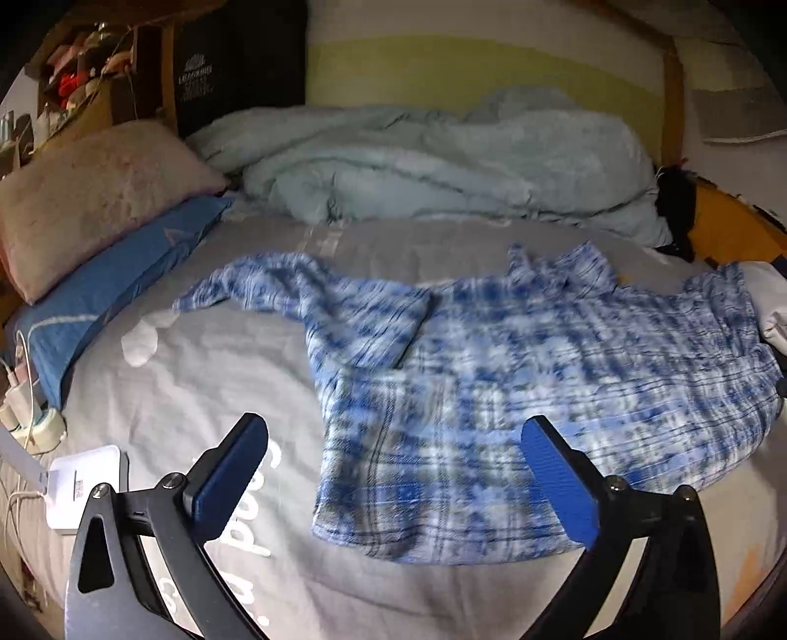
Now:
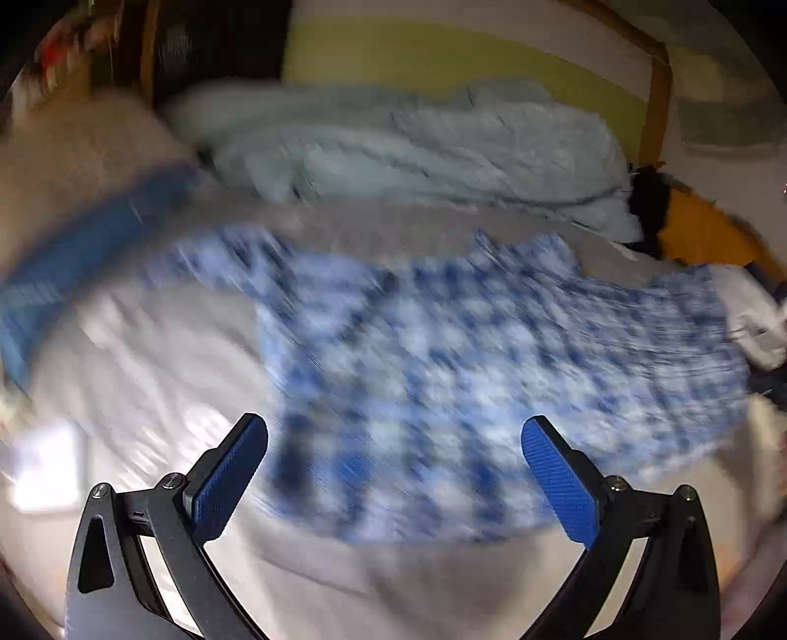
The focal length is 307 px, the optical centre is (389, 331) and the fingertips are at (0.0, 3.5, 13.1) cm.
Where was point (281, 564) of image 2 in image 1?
[333, 586]
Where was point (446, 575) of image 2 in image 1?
[496, 590]
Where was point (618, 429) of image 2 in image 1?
[661, 440]
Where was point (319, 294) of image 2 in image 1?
[363, 315]
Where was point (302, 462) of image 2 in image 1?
[354, 485]
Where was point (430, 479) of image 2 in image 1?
[481, 498]
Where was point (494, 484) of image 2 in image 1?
[544, 500]
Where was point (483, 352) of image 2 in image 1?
[529, 369]
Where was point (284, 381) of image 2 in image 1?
[333, 405]
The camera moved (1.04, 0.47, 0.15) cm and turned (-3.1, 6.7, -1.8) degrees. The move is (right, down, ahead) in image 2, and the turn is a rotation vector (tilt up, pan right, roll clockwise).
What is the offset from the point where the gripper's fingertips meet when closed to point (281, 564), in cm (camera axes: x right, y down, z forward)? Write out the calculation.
Match in image 1: (333, 586)
Lens distortion: too large to triangulate
Estimated depth ≈ 14.0 cm
Right of the camera ≈ -6.7 cm
Down from the camera ≈ 14.5 cm
Offset = (right, down, depth) - fingertips = (-6.7, 14.5, 14.0) - (0.0, 3.5, 13.1) = (-6.7, 11.0, 0.9) cm
Between the fingers? no
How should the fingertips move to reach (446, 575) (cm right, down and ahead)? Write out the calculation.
Match in image 1: (496, 590)
Lens distortion: too large to triangulate
Estimated depth ≈ 14.4 cm
Right of the camera ≈ 3.6 cm
Down from the camera ≈ 15.3 cm
Offset = (right, down, depth) - fingertips = (3.6, 15.3, 14.4) - (0.0, 3.5, 13.1) = (3.6, 11.8, 1.3) cm
Between the fingers? no
